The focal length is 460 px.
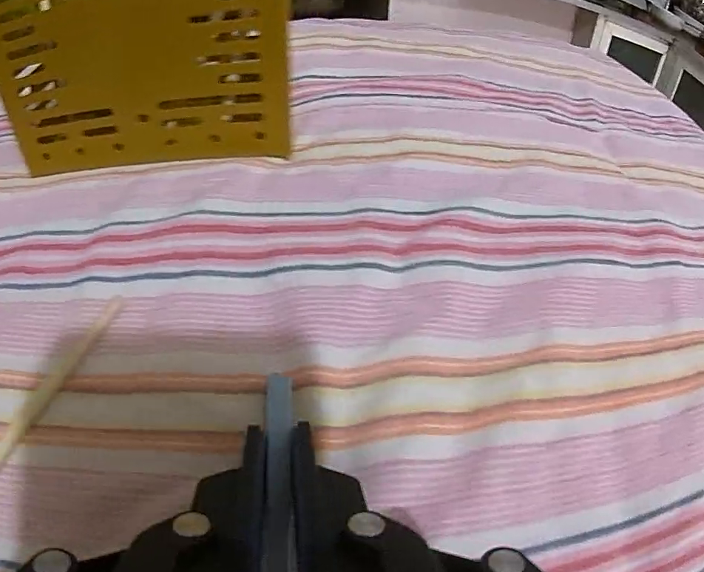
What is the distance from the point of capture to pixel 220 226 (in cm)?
18.0

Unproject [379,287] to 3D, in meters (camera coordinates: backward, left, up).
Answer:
(-0.166, -0.010, 0.000)

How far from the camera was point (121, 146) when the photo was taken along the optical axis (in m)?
0.207

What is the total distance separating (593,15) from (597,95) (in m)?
0.944

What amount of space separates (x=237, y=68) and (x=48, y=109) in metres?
0.100

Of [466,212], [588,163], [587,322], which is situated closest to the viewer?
[587,322]

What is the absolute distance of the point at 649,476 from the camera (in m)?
0.125

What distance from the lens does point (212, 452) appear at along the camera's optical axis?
4.76 inches

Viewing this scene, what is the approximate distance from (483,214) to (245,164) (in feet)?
0.373

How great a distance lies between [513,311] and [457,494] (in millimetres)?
73

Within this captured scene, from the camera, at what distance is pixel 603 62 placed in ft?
1.290

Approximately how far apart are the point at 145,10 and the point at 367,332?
16.3cm

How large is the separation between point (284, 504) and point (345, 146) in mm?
177

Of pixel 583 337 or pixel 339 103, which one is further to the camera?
pixel 339 103

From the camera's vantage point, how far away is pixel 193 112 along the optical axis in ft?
0.651

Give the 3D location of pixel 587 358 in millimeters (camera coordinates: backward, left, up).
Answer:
(-154, -90, -25)

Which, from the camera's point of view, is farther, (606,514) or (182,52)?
(182,52)

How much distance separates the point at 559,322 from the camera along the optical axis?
163mm

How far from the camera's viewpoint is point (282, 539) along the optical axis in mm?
101

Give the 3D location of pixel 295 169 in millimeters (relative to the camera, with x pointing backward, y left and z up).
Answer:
(-210, 26, 56)

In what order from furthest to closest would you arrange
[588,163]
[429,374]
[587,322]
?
[588,163]
[587,322]
[429,374]

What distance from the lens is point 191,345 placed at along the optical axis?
0.469 feet

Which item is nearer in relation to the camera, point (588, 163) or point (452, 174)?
point (452, 174)
